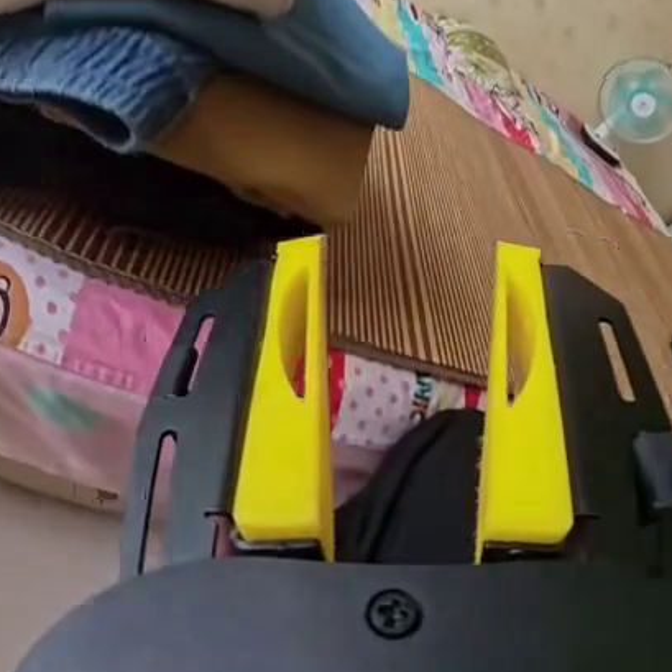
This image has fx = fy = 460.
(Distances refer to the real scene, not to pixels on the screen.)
Straight-line distance, pixel 480,66 to pixel 35,222: 1577 mm.
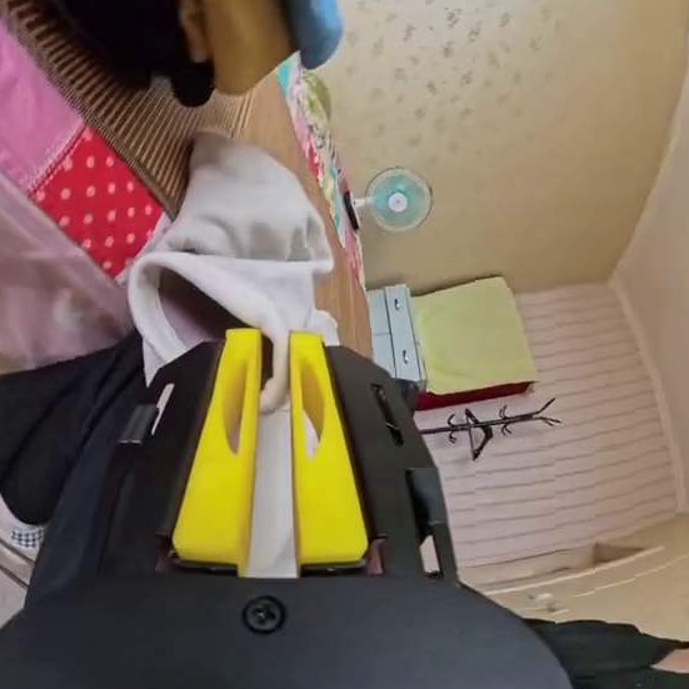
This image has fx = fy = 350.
Straight-line distance, pixel 487,427 to pixel 28,291: 3013 mm.
